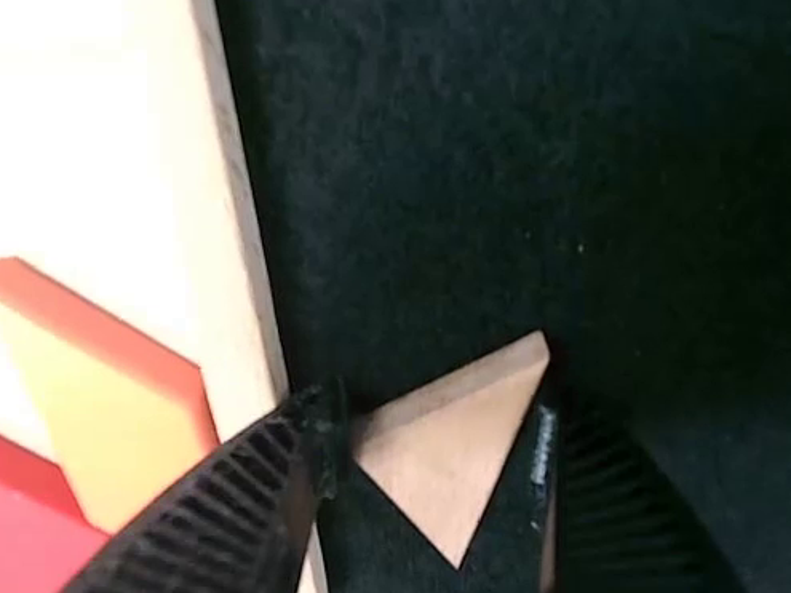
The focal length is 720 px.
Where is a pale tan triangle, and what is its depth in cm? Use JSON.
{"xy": [432, 446], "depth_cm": 11.9}
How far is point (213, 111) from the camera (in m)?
0.09
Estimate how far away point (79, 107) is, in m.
0.09
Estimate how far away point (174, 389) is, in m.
0.11
